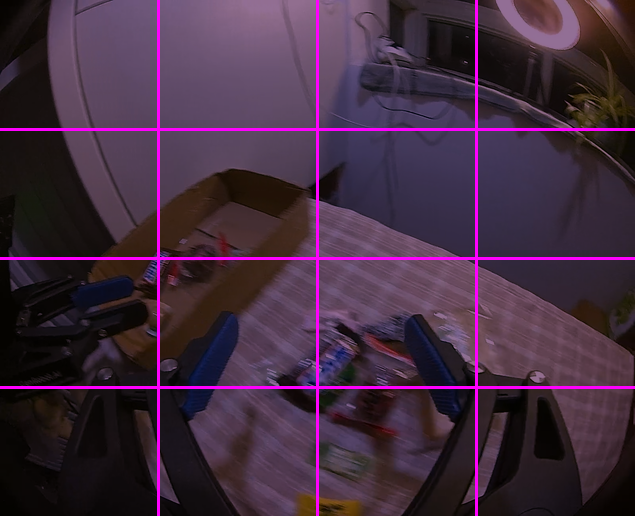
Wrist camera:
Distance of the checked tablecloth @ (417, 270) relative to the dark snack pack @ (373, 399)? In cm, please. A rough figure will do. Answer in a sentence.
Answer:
It's about 17cm.
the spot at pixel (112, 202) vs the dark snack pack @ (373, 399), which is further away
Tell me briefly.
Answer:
Looks like the spot at pixel (112, 202).
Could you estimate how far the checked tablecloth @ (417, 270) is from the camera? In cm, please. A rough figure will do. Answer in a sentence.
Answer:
It's about 27cm away.
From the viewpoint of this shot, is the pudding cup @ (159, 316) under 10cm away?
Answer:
no
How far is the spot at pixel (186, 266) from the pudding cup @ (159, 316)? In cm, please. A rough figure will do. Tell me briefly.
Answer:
Looks like 7cm.
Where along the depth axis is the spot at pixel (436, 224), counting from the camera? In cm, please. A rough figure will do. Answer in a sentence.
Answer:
The spot at pixel (436, 224) sits about 68cm away.
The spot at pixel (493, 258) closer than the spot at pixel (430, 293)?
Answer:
no
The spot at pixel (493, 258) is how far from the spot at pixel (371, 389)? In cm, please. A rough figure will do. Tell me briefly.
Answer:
roughly 68cm
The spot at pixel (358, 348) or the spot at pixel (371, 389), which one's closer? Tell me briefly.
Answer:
The spot at pixel (371, 389), it seems.
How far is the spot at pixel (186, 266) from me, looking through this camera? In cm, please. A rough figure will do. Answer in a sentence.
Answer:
It's about 25cm away.
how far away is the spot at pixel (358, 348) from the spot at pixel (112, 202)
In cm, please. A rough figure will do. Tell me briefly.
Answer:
Best guess: 35cm.
